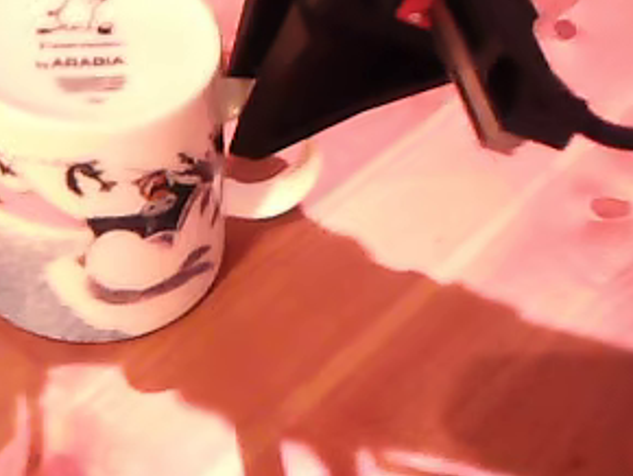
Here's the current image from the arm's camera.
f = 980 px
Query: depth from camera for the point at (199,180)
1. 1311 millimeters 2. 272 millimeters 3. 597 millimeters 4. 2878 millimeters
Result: 2. 272 millimeters
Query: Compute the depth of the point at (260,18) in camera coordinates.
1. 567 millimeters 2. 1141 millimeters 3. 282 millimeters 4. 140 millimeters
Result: 3. 282 millimeters
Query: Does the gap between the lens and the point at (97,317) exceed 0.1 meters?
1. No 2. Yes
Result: 2. Yes
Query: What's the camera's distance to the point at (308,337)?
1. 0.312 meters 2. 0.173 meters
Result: 1. 0.312 meters
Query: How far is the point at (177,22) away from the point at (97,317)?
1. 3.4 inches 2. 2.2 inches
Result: 1. 3.4 inches
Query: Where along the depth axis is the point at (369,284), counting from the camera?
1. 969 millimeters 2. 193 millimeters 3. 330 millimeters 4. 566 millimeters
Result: 3. 330 millimeters
